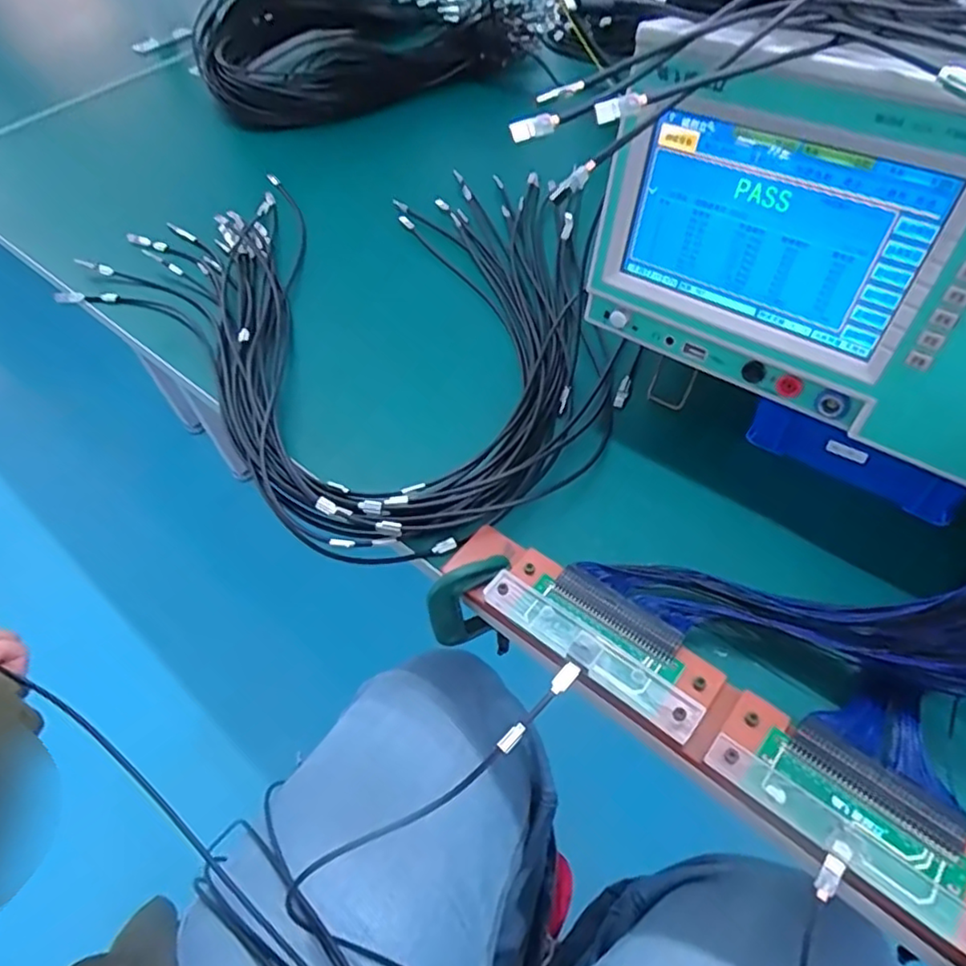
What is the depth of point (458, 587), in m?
0.44
